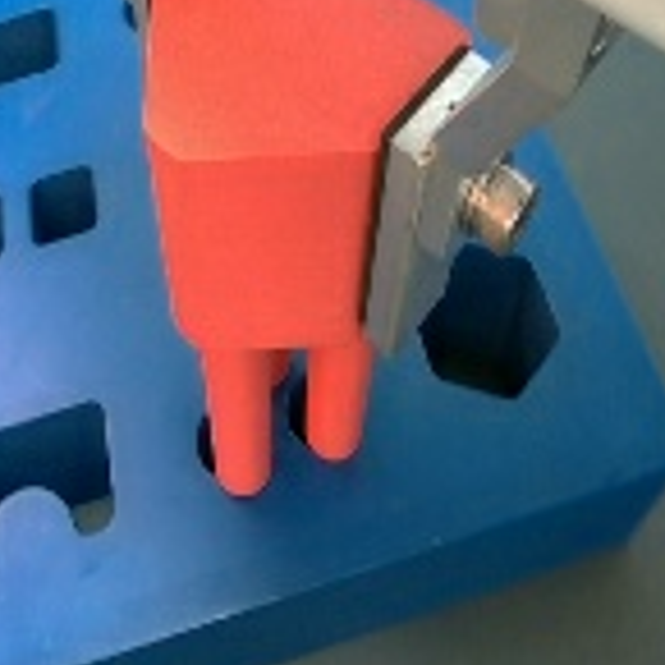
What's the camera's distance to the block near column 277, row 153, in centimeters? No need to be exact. 11 cm
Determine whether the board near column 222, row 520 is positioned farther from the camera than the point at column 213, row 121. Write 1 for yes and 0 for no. 1
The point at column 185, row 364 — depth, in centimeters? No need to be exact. 21 cm
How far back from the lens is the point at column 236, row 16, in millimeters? 125 mm
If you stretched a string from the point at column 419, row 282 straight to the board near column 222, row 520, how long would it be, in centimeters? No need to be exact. 9 cm
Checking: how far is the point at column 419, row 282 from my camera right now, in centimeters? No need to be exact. 13 cm
